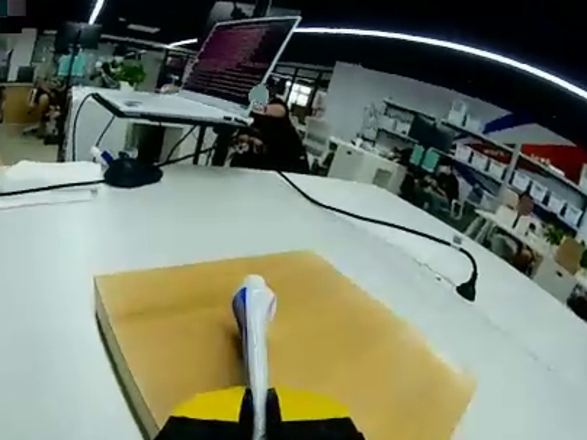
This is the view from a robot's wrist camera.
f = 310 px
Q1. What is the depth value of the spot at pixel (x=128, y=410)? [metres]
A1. 0.122 m, roughly.

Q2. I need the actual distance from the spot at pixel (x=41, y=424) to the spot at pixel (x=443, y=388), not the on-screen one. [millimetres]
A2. 252 mm or so.

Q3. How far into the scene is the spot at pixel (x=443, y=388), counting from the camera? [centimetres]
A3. I'd estimate 17.6 cm.

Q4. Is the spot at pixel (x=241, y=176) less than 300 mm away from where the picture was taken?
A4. no

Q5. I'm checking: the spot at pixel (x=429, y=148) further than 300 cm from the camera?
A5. yes

